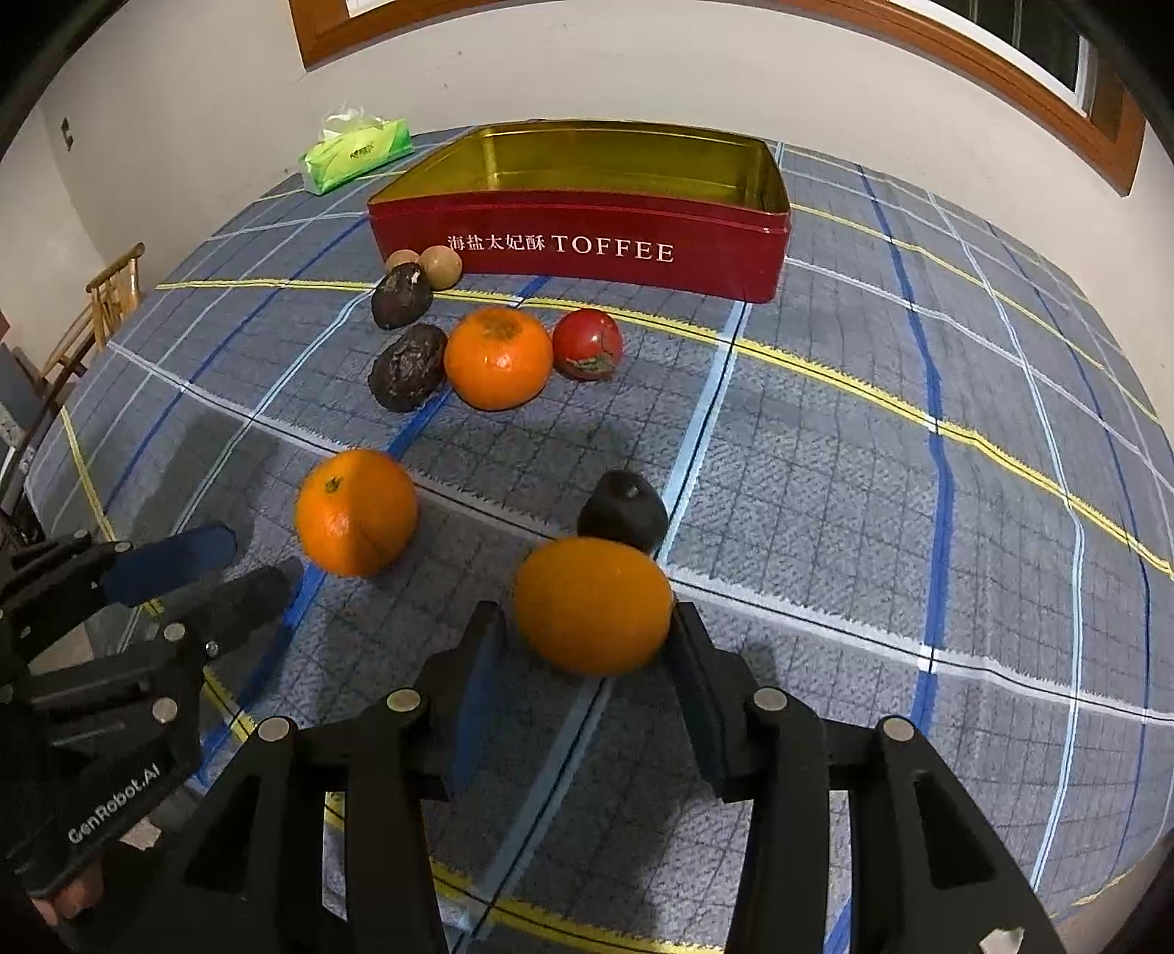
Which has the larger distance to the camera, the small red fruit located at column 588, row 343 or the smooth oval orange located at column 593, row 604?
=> That would be the small red fruit.
